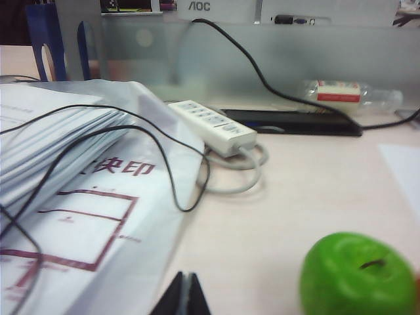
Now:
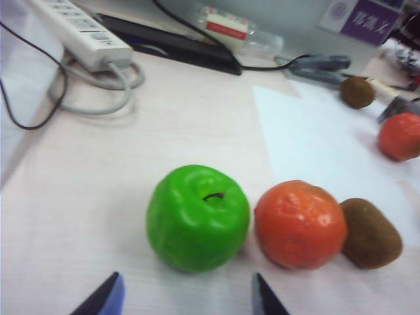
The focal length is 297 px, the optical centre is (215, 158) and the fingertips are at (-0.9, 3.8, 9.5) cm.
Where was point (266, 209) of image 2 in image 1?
out of view
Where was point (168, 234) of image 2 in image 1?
[330, 307]
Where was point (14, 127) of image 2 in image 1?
[176, 211]
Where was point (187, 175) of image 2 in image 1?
[337, 243]
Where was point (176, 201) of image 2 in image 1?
[333, 272]
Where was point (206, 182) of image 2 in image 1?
[360, 250]
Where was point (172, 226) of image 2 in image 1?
[333, 298]
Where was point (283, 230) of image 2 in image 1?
out of view
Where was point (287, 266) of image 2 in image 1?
out of view
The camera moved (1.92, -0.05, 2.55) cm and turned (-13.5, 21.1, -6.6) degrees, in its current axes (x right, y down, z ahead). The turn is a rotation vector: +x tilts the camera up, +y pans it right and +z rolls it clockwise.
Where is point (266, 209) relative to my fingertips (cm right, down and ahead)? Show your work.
Same point in image 1: out of view, so can't triangulate
Depth by eye ≈ 25.1 cm
Right of the camera = (x - centre x) · depth / focal length = (266 - 215) · 25.1 / 297 = 4.3 cm
Down from the camera = (y - centre y) · depth / focal length = (209 - 158) · 25.1 / 297 = 4.3 cm
From the fingertips = (right, down, depth) - fingertips = (4.3, 4.3, 25.1) - (-0.9, 3.8, 9.5) = (5.2, 0.5, 15.6) cm
Would closing now pinch that exact spot? no
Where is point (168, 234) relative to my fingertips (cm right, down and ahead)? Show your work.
Same point in image 1: (330, 307)
Lens distortion: small
Without the rotation = (330, 307) rotated by (13.5, -21.1, 6.6) degrees = (199, 226)
Disparity in x = 199 - 168 = 31 px
Pixels from centre = 199 - 215 = -16 px
Depth = (focal length · move right - pixels from centre · move ahead) / disparity = (297 · 1.92 - (-16) · 2.55) / 31 = (570.24 - (-40.8)) / 31 = 611.04 / 31 = 19.7 cm
Right of the camera = (x - centre x) · depth / focal length = (168 - 215) · 19.7 / 297 = -3.1 cm
Down from the camera = (y - centre y) · depth / focal length = (234 - 158) · 19.7 / 297 = 5.0 cm
From the fingertips = (right, down, depth) - fingertips = (-3.1, 5.0, 19.7) - (-0.9, 3.8, 9.5) = (-2.2, 1.2, 10.2) cm
Would closing now pinch that exact spot? no
